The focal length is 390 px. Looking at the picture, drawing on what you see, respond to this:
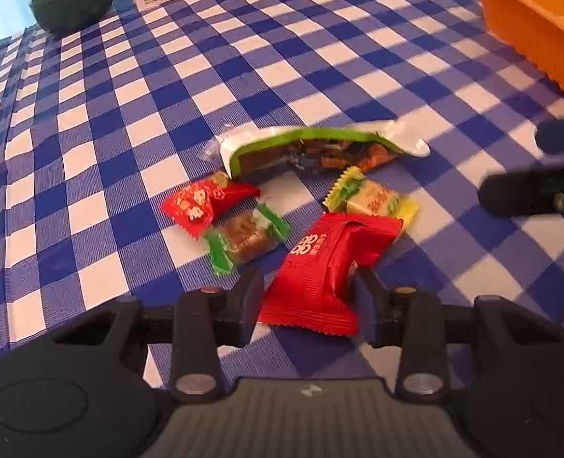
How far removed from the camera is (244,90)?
0.903ft

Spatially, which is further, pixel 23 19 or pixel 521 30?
pixel 23 19

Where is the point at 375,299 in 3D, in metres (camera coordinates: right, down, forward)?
(0.026, 0.020, 0.104)

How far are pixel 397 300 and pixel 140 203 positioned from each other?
0.172m

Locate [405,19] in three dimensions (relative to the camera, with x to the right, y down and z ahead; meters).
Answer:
(0.119, -0.201, 0.322)

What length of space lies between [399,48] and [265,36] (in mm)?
122

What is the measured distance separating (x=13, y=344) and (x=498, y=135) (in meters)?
0.326

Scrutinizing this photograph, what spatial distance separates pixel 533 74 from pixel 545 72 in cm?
1.2

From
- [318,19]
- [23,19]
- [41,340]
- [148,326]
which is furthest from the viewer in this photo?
[23,19]

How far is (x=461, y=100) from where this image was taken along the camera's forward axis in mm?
247

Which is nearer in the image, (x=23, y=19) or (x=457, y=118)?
(x=457, y=118)

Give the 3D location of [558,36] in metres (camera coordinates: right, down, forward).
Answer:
(0.207, -0.139, 0.208)

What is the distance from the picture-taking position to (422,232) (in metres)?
0.191

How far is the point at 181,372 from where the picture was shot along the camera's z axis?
2.67 inches

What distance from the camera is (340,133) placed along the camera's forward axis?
196 millimetres

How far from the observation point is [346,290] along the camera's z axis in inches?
5.77

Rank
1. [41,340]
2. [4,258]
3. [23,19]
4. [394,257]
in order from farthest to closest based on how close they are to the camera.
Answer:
[23,19] > [4,258] > [394,257] > [41,340]

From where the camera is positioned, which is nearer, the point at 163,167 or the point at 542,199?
the point at 542,199

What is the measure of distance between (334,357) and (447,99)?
0.646ft

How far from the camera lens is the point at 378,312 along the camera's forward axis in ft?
0.325

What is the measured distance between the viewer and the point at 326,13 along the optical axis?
13.28 inches

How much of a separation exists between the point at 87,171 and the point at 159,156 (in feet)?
0.183

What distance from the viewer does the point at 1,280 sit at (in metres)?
0.198
